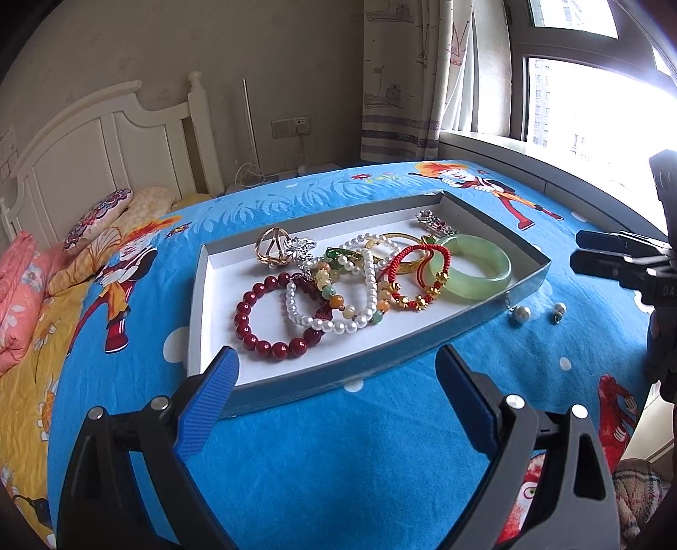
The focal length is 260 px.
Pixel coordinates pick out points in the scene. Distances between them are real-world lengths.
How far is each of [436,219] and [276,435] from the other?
265 mm

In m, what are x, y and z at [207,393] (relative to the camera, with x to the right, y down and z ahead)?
(-0.046, 0.041, 0.077)

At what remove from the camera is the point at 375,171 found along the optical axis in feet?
1.57

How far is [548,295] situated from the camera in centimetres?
18.7

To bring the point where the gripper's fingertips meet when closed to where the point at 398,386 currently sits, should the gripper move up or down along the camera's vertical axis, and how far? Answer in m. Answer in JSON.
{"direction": "down", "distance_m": 0.030}

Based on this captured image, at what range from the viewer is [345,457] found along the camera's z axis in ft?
0.37

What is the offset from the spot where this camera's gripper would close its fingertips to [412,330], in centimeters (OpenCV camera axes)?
(5.2, 0.1, 4.4)

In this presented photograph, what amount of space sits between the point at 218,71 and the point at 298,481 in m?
1.25

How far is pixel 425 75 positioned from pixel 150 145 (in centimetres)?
107.9

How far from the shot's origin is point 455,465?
0.330ft

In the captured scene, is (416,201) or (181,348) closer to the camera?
(181,348)

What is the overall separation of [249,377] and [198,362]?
3.4 cm

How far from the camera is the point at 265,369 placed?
0.16 meters

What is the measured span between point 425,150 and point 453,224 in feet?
1.75

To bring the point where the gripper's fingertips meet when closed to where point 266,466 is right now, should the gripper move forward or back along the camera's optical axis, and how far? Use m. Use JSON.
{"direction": "back", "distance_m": 0.021}

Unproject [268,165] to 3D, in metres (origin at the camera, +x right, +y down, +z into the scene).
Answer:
(-0.312, -0.509, 1.068)

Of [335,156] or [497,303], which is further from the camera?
[335,156]

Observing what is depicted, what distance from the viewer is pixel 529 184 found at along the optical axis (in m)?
0.44

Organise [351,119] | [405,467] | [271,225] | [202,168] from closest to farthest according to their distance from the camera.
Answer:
[405,467]
[271,225]
[202,168]
[351,119]

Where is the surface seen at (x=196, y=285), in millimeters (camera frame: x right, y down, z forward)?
(-111, 6, 185)

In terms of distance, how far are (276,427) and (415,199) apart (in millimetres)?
276

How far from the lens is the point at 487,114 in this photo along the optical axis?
2.291 ft

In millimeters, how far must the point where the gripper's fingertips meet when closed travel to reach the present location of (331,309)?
52

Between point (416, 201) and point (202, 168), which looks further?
point (202, 168)

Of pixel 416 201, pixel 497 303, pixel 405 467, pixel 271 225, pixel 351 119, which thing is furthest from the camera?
pixel 351 119

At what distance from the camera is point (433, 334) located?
0.479 feet

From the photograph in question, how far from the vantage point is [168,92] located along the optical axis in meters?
0.71
